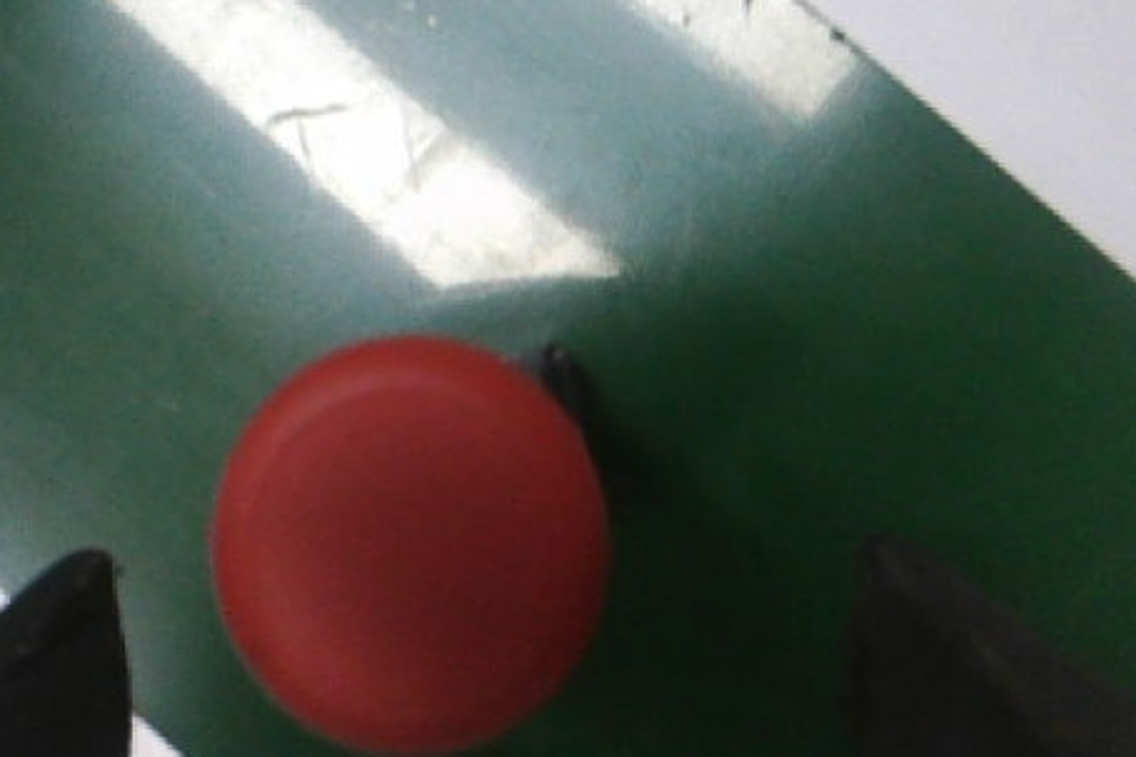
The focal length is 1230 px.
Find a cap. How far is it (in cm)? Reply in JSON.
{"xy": [410, 545], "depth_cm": 10.8}
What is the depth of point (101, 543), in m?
0.194
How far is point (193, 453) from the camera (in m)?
0.194
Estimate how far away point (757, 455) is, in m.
0.185
